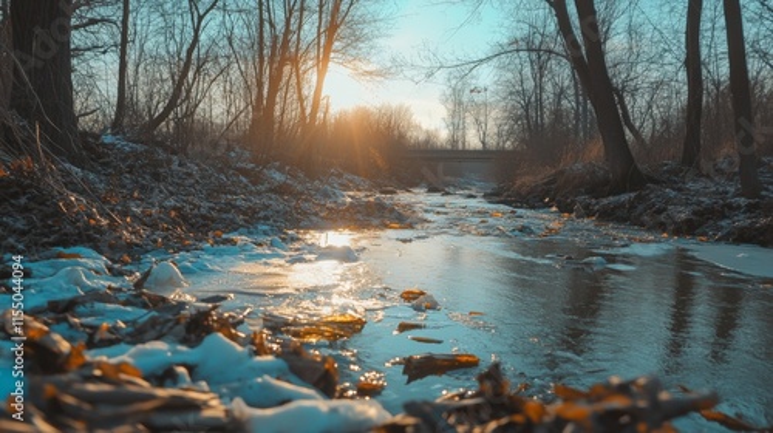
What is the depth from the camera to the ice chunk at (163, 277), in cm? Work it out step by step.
Edges: (143, 284), (188, 284)
Actual size parallel to the image plane ≈ 27.0 cm
Apparent size = 188 - 143 = 45 px
Focal length ≈ 550 px
Distance = focal length · actual size / apparent size = 550 · 27.0 / 45 = 330.0 cm
